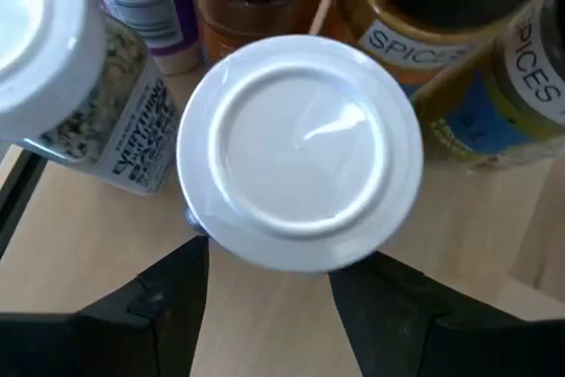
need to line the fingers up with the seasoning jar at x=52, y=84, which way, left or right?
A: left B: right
A
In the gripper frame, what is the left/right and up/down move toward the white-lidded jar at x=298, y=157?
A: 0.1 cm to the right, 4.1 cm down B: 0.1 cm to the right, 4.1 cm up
B
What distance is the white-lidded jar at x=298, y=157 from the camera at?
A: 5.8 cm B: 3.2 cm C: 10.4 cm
A
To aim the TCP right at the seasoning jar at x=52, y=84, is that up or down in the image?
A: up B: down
A
